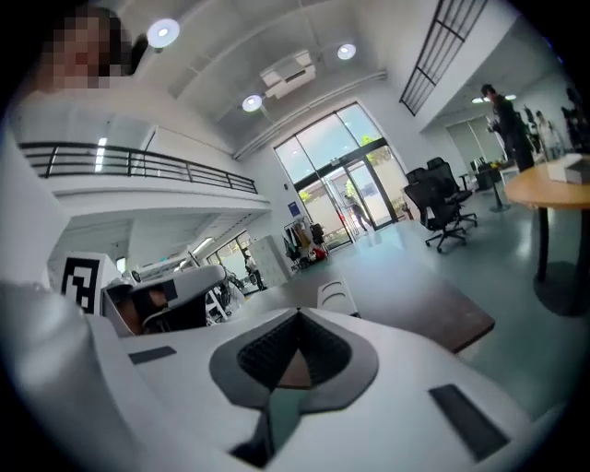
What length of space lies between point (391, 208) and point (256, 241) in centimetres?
497.1

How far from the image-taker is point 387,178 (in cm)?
407.6

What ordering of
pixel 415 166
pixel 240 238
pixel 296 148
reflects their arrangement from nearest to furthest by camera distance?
pixel 415 166 < pixel 296 148 < pixel 240 238

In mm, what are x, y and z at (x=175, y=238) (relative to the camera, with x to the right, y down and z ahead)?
(-3605, 8, 3328)

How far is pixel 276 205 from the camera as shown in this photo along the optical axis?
5054mm

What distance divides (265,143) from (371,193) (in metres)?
4.451

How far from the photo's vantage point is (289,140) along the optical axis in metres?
4.860

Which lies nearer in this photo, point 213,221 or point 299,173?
point 213,221

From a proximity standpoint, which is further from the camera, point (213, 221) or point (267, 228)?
point (267, 228)

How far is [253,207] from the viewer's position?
13.093ft

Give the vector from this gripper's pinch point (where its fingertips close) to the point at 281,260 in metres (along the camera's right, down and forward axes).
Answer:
(-0.610, 0.807, 5.144)

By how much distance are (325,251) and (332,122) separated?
4894 mm

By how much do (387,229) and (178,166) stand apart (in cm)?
597.6

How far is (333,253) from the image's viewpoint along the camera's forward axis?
15.656 feet

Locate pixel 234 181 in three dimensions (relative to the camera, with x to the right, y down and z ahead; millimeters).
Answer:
(-2118, -1911, 4237)

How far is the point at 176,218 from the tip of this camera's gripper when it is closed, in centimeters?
387.0

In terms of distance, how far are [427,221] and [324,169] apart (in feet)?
13.025

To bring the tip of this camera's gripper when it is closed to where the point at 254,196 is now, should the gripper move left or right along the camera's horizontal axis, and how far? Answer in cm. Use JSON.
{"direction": "left", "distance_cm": 136.7}

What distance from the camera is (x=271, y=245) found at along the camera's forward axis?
509.7cm

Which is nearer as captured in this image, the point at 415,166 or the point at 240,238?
the point at 415,166

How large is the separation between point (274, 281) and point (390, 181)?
5605mm

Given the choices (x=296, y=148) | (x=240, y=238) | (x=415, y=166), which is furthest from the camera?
(x=240, y=238)

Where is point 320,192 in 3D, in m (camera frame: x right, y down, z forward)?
(0.822, -1.668, 4.875)

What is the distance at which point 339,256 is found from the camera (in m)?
4.079

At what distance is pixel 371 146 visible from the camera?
157.11 inches

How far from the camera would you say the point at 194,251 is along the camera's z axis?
4316 mm

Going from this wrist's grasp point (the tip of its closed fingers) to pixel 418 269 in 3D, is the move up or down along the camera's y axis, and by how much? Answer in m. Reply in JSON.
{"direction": "down", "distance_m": 0.083}
